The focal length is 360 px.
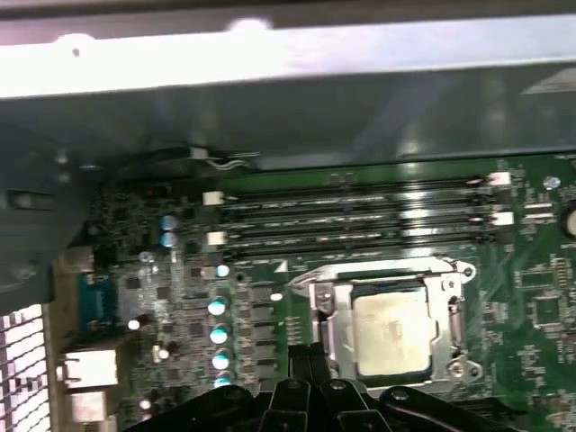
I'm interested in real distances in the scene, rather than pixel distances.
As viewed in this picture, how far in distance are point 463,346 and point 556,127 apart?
4.65 inches

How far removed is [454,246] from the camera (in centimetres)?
19.7

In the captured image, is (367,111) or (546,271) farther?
(546,271)

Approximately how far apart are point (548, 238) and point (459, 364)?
87 millimetres

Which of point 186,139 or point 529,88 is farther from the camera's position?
point 186,139

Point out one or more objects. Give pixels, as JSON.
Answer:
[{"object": "wire lever", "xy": [379, 265]}]

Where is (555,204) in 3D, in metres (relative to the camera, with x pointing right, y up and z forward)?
(0.152, 0.008, 0.200)

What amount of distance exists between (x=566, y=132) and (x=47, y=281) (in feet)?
0.788

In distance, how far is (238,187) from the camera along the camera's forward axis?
0.194 m

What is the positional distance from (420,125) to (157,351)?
0.556 ft

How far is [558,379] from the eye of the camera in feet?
0.653

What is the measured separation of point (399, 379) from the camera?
0.625ft

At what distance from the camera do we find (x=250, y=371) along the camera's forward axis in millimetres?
194

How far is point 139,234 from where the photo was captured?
0.194m

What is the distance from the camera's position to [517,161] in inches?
7.84

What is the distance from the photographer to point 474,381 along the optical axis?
0.648 feet

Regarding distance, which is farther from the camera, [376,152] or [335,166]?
[335,166]

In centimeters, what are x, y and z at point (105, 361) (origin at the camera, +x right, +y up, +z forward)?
(-8.4, -6.6, 16.5)
